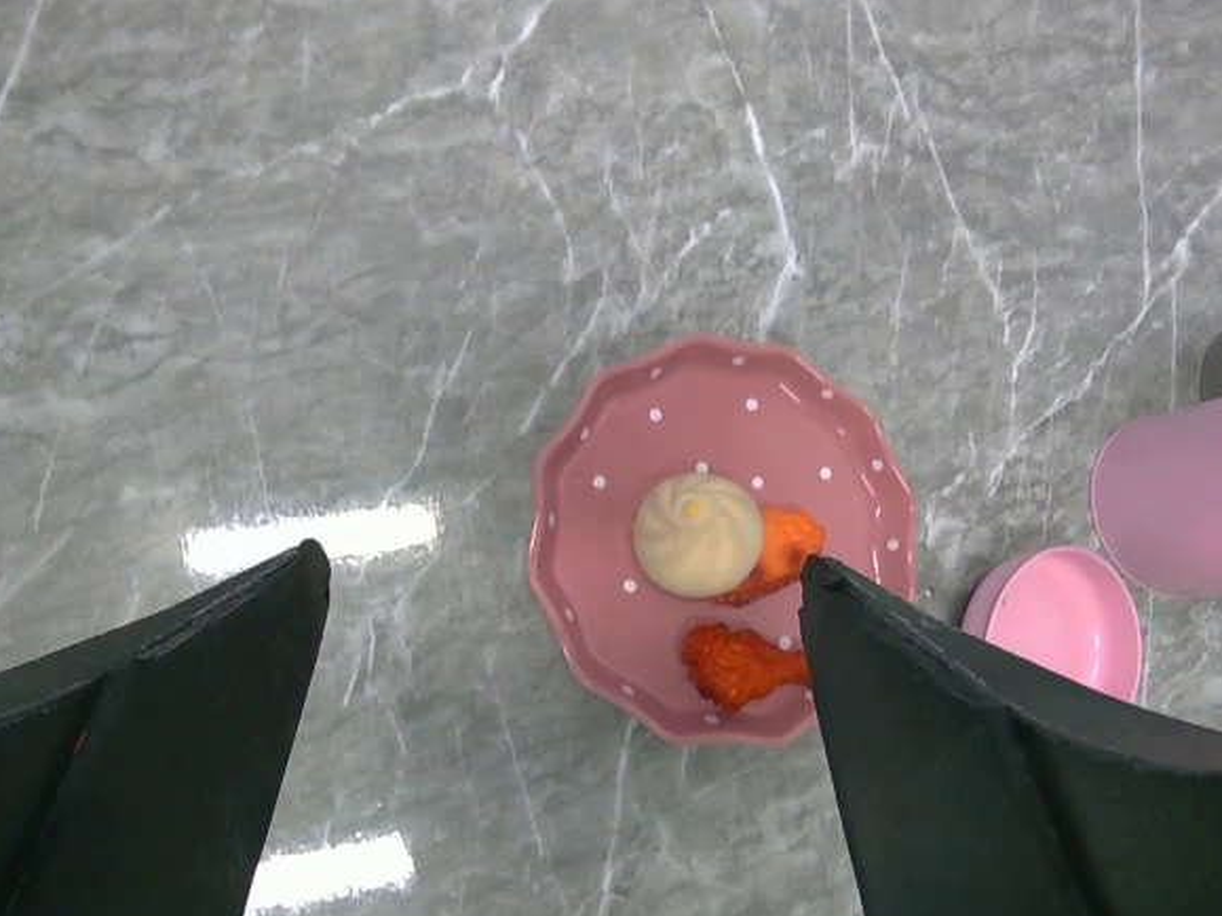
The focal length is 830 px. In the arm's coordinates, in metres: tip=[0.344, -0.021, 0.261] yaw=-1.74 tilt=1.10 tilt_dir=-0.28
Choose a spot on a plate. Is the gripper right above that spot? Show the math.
Plate: pixel (583, 513)
Where the gripper would land: (475, 612)
Offset right in the image ≈ 0.049 m
Offset up in the image ≈ 0.048 m
Image right, in the arm's axes = (cos(yaw), sin(yaw)) = (cos(-1.74), sin(-1.74)) = (-0.168, -0.986)
Image up, in the arm's axes = (-sin(yaw), cos(yaw)) = (0.986, -0.168)
Move = offset right · image right + offset up · image up = 0.049 · (-0.168, -0.986) + 0.048 · (0.986, -0.168) = (0.039, -0.056) m
New position = tip + move = (0.344, -0.021) + (0.039, -0.056) = (0.383, -0.077) m
Distance to move = √(0.039² + (-0.056)²) = 0.068 m
Lined up (within 0.02 m)? 0.068 ≥ 0.02, so no
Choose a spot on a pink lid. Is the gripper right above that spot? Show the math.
Pink lid: pixel (1064, 619)
Where the gripper would land: (475, 612)
Offset right in the image ≈ 0.314 m
Offset up in the image ≈ 0.003 m
Image right, in the arm's axes = (cos(yaw), sin(yaw)) = (cos(-1.74), sin(-1.74)) = (-0.168, -0.986)
Image up, in the arm's axes = (-sin(yaw), cos(yaw)) = (0.986, -0.168)
Move = offset right · image right + offset up · image up = 0.314 · (-0.168, -0.986) + 0.003 · (0.986, -0.168) = (-0.050, -0.310) m
New position = tip + move = (0.344, -0.021) + (-0.050, -0.310) = (0.294, -0.331) m
Distance to move = √((-0.050)² + (-0.310)²) = 0.314 m
Lined up (within 0.02 m)? 0.314 ≥ 0.02, so no
